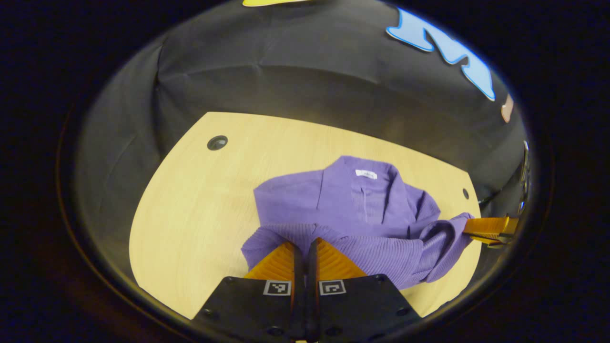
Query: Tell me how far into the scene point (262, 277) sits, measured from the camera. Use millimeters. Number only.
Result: 72
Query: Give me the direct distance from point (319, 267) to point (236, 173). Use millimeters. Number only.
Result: 273
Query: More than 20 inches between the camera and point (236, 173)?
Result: no
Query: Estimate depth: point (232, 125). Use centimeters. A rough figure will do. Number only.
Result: 40
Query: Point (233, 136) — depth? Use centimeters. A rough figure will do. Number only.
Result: 37
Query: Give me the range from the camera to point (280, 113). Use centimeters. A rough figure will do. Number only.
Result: 44
